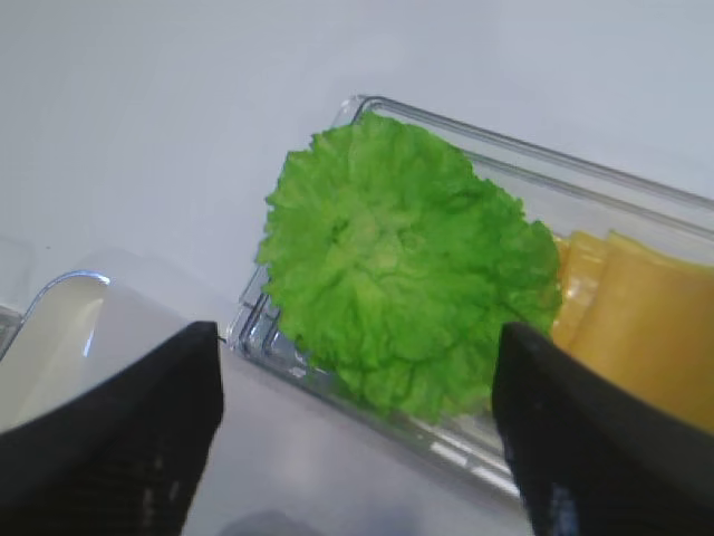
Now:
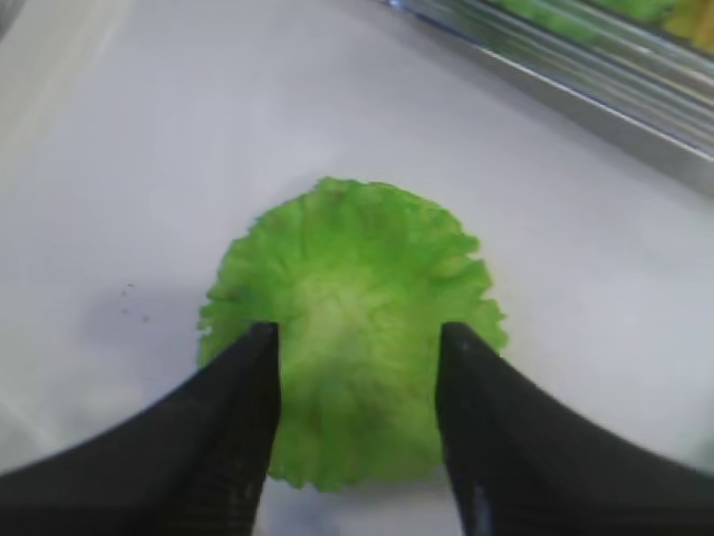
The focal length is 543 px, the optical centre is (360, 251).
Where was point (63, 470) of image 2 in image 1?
on the gripper
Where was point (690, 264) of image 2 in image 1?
out of view
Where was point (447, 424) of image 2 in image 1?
on the gripper
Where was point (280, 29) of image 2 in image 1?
hidden
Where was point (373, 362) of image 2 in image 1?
out of view
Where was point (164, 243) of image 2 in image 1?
out of view
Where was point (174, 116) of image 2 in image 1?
hidden
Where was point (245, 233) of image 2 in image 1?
out of view
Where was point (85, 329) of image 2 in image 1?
out of view
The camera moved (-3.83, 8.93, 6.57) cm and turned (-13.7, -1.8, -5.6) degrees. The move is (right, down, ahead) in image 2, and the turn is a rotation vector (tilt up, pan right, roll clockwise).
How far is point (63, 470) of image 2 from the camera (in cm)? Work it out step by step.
In image 1: it moves with the camera, so can't triangulate
Estimated depth ≈ 6.1 cm
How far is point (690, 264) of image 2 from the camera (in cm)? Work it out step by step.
In image 1: out of view, so can't triangulate
Estimated depth ≈ 19.7 cm
